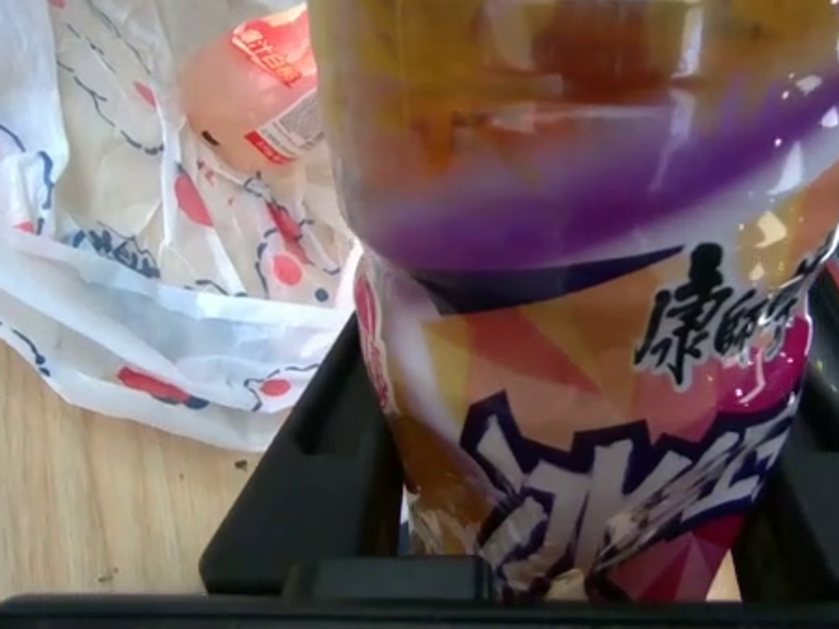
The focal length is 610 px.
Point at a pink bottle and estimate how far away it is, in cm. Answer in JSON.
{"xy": [247, 78], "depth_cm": 28.8}
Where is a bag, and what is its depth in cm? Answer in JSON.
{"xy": [149, 266], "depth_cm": 22.5}
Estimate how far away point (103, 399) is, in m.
0.175
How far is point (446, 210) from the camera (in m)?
0.061
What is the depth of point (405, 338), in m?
0.071
